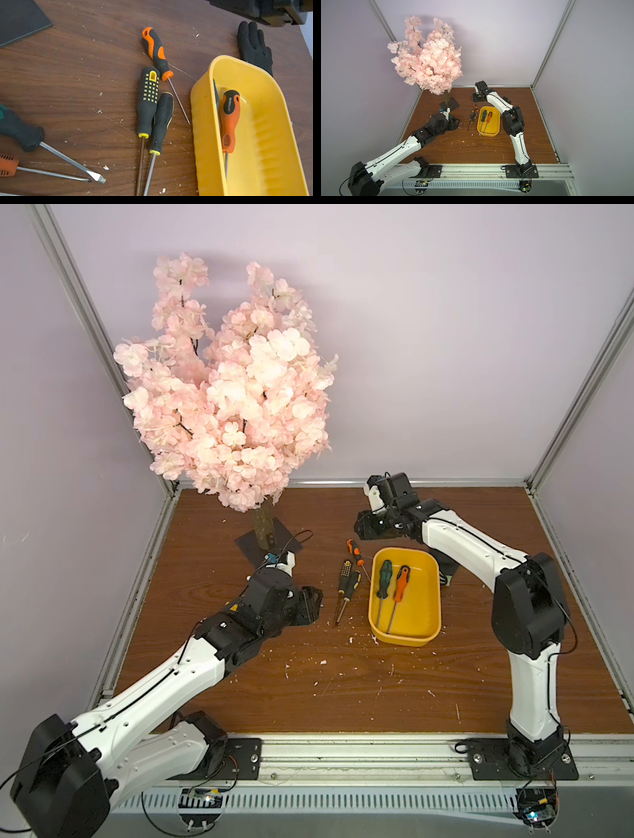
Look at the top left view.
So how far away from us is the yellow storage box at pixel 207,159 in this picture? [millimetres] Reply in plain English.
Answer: Approximately 275 mm.
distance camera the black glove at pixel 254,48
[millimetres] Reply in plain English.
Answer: I'd say 472 mm.
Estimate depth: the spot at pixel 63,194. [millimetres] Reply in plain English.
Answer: 216 mm or so.
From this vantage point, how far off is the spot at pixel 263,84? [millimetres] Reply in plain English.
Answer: 383 mm from the camera.
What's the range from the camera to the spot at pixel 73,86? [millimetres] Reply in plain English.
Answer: I'd estimate 267 mm.
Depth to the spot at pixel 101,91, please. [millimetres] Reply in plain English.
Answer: Depth: 283 mm.
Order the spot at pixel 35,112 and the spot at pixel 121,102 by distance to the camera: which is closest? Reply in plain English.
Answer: The spot at pixel 35,112 is closer to the camera.
